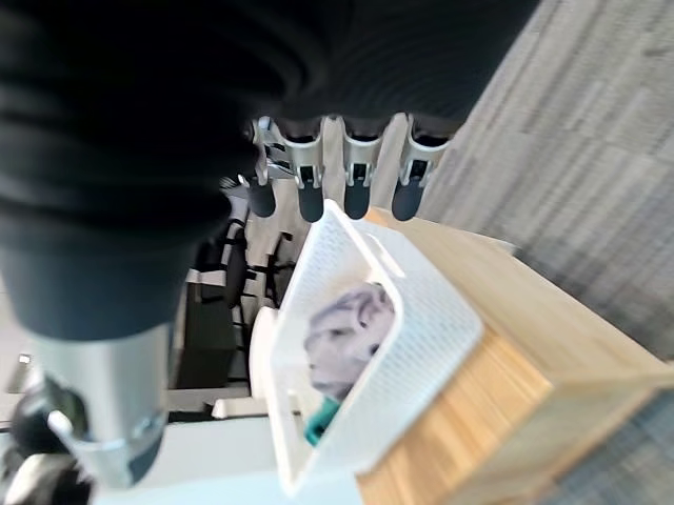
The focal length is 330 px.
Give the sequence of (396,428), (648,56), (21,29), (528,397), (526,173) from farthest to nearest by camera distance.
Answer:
(526,173), (648,56), (396,428), (528,397), (21,29)

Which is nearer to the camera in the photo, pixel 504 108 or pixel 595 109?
pixel 595 109

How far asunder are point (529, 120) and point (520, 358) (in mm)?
640

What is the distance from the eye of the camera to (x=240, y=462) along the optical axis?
60.8cm

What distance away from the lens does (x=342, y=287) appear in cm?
66.1

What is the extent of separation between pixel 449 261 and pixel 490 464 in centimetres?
26.9

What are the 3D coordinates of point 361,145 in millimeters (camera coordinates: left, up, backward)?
(-16, 49, -134)

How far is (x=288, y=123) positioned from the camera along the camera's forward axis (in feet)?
0.403

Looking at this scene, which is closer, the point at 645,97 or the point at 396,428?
the point at 396,428

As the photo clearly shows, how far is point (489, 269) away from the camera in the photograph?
1.778 feet

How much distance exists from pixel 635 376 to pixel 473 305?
207 mm

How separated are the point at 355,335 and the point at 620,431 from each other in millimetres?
522

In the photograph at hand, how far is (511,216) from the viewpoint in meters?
0.773

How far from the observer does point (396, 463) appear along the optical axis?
0.483 m

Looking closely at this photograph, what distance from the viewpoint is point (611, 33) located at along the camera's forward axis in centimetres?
61.0

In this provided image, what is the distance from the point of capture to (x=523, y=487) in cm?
52.4

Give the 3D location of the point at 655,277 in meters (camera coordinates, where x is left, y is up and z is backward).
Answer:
(-0.553, -0.014, -0.546)

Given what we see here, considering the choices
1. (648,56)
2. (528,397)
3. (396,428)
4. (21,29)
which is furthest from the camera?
(648,56)

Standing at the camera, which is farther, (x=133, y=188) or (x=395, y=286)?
(x=395, y=286)

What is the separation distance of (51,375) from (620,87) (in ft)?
2.868

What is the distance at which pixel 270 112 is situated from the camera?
0.205 ft

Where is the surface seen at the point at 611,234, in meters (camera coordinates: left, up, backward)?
(-0.526, 0.063, -0.603)

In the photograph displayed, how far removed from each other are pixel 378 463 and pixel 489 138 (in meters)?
0.774
